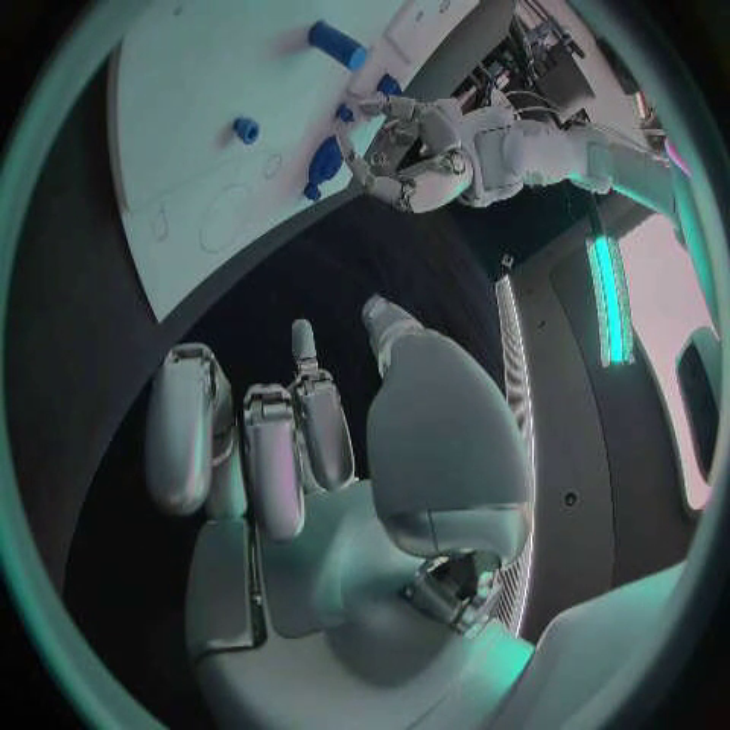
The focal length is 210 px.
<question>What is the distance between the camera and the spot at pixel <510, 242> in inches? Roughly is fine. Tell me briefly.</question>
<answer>About 79 inches.</answer>
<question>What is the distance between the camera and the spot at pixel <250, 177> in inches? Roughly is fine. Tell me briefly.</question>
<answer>About 5 inches.</answer>
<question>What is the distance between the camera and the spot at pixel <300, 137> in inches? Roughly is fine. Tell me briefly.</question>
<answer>About 6 inches.</answer>
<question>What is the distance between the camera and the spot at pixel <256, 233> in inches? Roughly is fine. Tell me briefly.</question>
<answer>About 8 inches.</answer>
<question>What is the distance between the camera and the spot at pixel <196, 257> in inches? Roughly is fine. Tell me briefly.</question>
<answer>About 6 inches.</answer>
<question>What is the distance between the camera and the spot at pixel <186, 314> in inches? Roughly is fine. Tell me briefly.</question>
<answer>About 7 inches.</answer>
